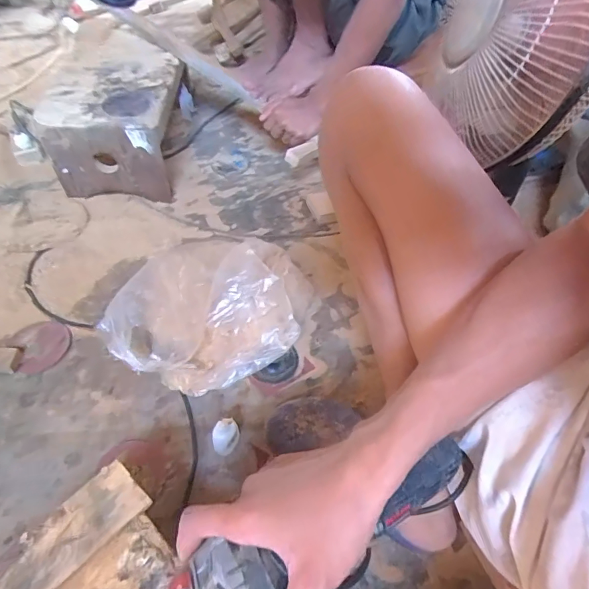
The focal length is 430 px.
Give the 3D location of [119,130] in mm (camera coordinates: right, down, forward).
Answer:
(-327, -305, 809)

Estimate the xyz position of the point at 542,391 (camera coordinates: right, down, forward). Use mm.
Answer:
(198, 77, 346)

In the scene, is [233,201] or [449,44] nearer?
[449,44]

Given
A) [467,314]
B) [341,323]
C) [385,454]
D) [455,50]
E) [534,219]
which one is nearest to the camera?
[385,454]

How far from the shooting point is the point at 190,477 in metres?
0.62

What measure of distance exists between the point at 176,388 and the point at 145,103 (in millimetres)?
539

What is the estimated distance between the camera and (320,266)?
2.813 feet

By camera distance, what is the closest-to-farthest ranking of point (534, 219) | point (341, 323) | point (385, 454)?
point (385, 454) → point (341, 323) → point (534, 219)

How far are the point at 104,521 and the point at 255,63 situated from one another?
1277mm

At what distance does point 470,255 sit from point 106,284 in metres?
0.65

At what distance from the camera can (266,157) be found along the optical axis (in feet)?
3.52

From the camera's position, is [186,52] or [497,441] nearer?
[497,441]

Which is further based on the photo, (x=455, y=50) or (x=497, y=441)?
(x=455, y=50)

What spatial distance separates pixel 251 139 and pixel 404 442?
0.96m

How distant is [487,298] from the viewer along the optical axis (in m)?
0.34

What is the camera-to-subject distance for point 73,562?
1.292 ft

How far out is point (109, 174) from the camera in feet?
2.94

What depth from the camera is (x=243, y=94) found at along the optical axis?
94.7 cm

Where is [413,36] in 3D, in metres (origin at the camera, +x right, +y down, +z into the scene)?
(0.247, -0.534, 0.898)

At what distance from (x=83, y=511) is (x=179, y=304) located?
357mm

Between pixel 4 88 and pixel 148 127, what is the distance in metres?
0.67

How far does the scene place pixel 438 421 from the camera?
0.31m

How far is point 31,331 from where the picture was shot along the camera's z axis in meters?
0.74
